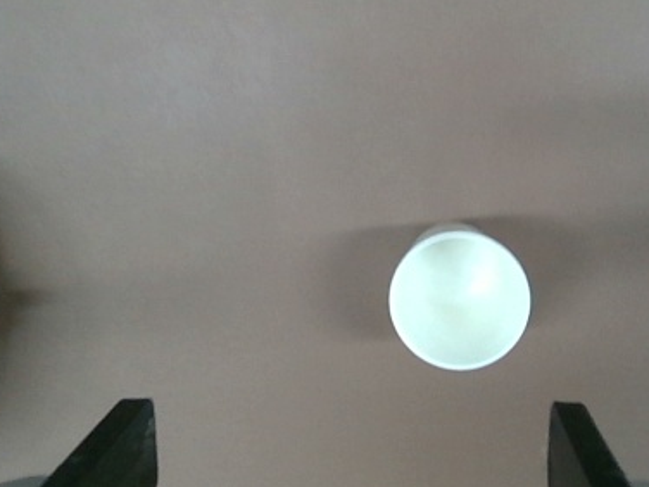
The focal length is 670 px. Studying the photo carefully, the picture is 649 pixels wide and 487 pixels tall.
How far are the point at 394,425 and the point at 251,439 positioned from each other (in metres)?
0.102

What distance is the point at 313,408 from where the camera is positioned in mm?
483

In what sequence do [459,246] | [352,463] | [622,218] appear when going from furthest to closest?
[352,463], [622,218], [459,246]

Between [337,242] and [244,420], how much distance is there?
146 millimetres

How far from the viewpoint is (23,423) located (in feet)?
1.693

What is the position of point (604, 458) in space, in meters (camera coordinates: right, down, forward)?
(0.052, 0.040, 0.123)

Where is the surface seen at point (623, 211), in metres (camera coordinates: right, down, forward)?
(0.197, -0.021, 0.422)

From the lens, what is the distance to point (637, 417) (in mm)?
452

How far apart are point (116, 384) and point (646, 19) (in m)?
0.435

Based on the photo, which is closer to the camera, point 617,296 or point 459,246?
point 459,246

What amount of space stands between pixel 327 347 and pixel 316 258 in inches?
2.51

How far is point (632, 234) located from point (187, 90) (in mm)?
308

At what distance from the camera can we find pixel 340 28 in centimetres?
42.0

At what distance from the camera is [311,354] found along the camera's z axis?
0.474 meters

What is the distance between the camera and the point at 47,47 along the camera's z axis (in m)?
0.449

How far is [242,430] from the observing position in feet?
1.622

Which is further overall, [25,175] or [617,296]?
[25,175]

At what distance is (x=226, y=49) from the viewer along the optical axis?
0.433 meters

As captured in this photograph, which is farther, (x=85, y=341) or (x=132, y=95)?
(x=85, y=341)

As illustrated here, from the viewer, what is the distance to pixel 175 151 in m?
0.454

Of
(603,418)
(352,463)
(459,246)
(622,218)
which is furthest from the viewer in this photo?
(352,463)

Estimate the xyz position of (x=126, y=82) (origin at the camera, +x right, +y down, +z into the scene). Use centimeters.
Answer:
(-12.9, -10.7, 44.7)

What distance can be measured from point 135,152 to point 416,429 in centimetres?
27.0
